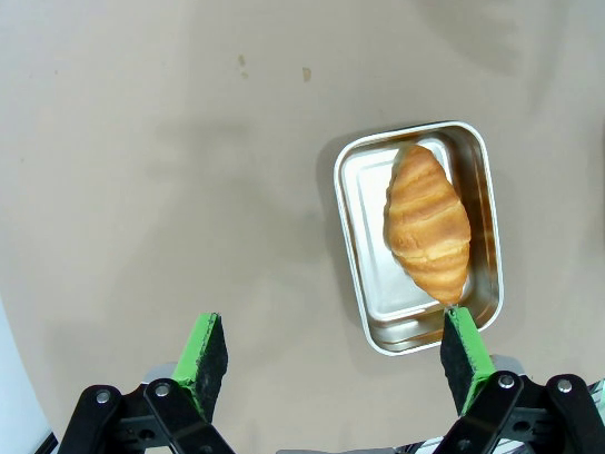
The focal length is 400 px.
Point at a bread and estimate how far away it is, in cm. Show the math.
Pixel: (427, 220)
Edge pixels: (428, 150), (428, 293)
Span in the image = 293 - 150 = 143 px
True span ~ 12.4 cm
Distance = focal length * true span / span in the image = 400 * 12.4 / 143 = 34.7 cm
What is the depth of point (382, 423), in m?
0.395
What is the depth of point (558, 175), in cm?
37.1
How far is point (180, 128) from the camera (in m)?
0.340
